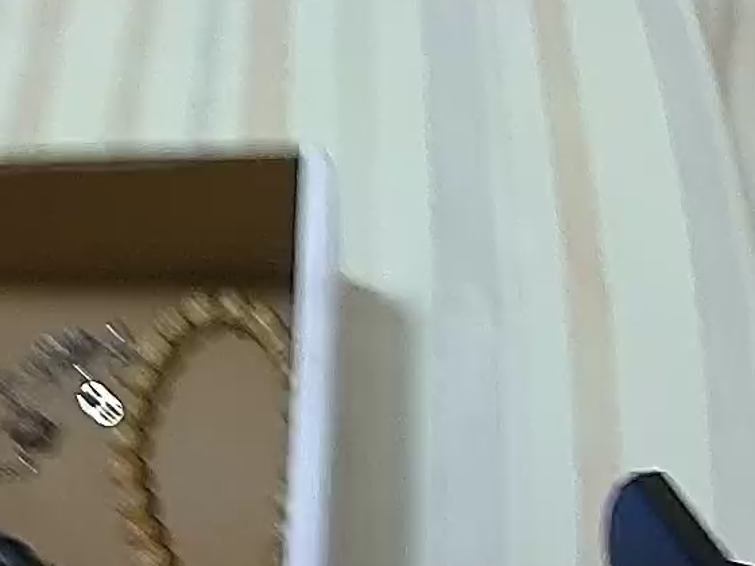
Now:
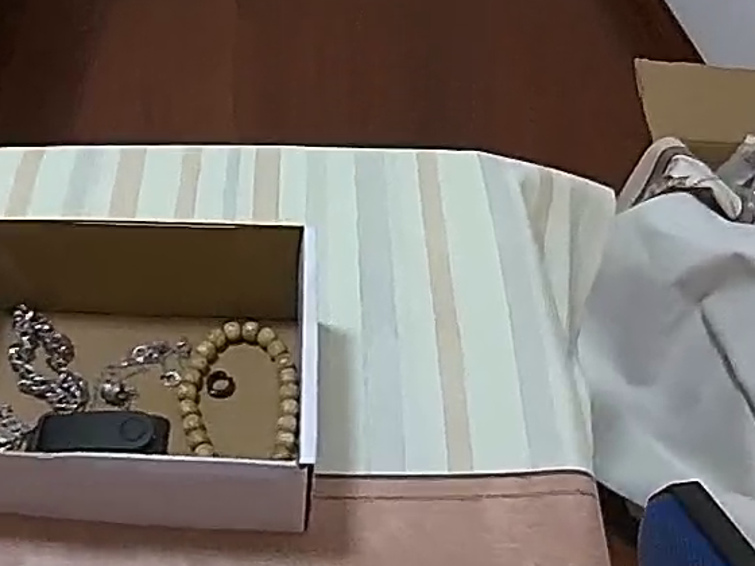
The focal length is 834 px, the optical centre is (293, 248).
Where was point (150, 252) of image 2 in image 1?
[24, 199]
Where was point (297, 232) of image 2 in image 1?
[288, 166]
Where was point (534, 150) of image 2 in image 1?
out of view
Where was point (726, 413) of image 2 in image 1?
out of view
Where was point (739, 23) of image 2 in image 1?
out of view
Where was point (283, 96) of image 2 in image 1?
out of view
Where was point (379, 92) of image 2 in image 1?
out of view
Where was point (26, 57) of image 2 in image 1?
out of view
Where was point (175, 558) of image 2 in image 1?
out of view
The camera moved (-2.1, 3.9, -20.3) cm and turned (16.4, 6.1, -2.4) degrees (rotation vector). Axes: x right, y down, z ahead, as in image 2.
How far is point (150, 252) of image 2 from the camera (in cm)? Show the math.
Match in image 1: (24, 199)
Lens distortion: too large to triangulate
Depth by eye ≈ 39.2 cm
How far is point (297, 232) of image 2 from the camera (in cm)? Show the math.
Match in image 1: (288, 166)
Lens distortion: small
Corrected for the turn = (288, 166) rotated by (-16.4, -6.1, 2.4) degrees = (196, 405)
Shift in y = 405 - 232 = 173 px
Pixels from centre = 405 - 248 = 157 px
Depth = (focal length · move down - pixels from centre · move ahead) / shift = (834 · 3.9 - 157 · (-20.3)) / 173 = (3252.6 - (-3187.1)) / 173 = 6439.7 / 173 = 37.2 cm
